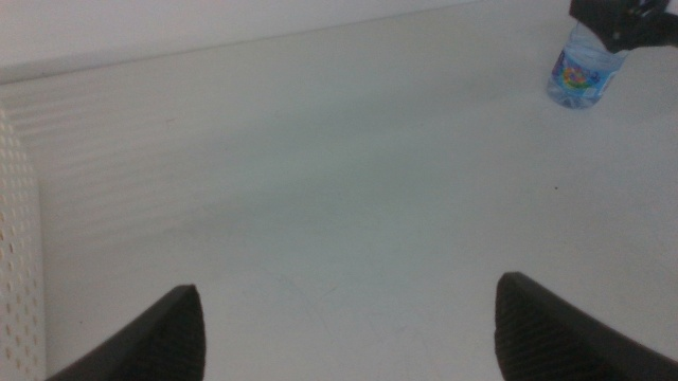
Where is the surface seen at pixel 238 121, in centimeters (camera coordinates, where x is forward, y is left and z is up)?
(53.5, 11.7, 8.0)

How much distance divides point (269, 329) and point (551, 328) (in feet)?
1.036

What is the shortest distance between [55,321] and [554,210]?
17.88 inches

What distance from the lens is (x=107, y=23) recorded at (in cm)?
54.0

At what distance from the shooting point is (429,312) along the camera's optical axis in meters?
0.398

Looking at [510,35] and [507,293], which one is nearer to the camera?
[507,293]

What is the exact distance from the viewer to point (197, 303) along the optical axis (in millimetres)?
109

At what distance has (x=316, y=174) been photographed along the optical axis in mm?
491

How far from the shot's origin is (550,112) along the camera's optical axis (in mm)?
577

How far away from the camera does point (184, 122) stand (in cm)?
52.8

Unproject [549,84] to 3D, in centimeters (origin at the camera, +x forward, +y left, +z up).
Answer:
(59.2, -25.2, 13.4)

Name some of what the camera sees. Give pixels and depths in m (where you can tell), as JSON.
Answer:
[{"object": "dustbin wall", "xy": [16, 264], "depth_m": 0.336}, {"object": "water bottle", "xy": [582, 73]}]

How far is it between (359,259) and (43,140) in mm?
352

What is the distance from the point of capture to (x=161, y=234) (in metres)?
0.433

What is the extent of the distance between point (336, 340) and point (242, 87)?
1.090 feet

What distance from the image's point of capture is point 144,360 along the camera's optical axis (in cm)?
8.3

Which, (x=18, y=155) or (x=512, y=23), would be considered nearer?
(x=18, y=155)

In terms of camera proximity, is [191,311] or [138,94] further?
[138,94]
